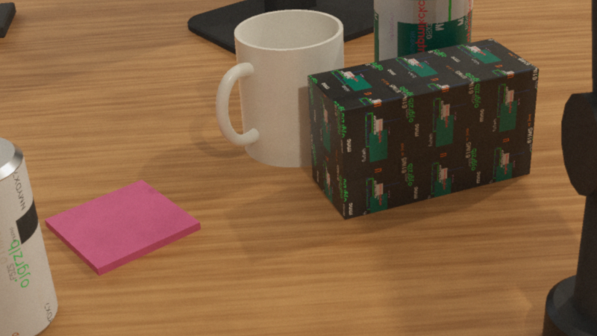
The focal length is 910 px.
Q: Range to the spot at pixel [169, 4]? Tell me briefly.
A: Roughly 111.2 centimeters from the viewpoint.
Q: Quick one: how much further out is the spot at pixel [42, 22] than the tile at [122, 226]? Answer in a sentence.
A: That's about 40.7 centimeters.
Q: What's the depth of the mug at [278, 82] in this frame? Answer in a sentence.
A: The mug at [278, 82] sits about 71.5 centimeters away.
